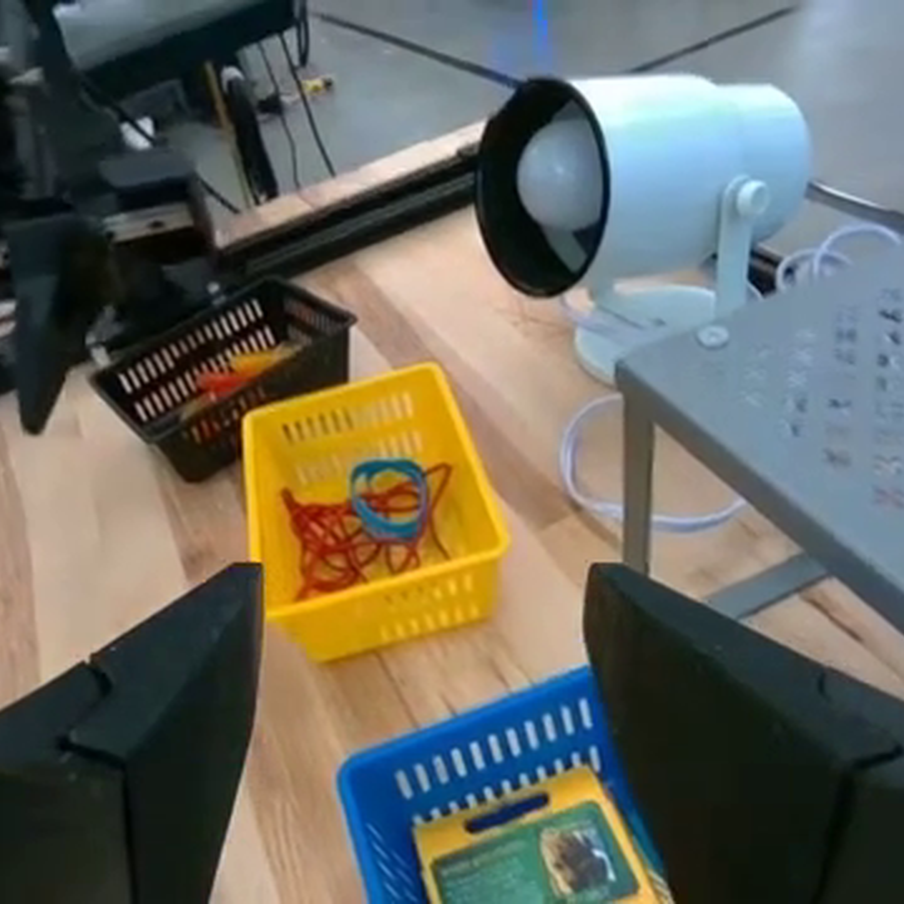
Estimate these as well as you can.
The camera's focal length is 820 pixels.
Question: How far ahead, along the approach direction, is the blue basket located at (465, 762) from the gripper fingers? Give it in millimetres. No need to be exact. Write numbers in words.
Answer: One hundred forty millimetres.

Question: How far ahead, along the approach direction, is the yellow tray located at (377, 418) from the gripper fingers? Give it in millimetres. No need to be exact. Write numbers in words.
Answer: Three hundred fifty-two millimetres.

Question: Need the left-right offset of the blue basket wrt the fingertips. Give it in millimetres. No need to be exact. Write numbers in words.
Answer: Right thirty-two millimetres.

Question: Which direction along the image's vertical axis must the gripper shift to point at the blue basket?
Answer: Down.

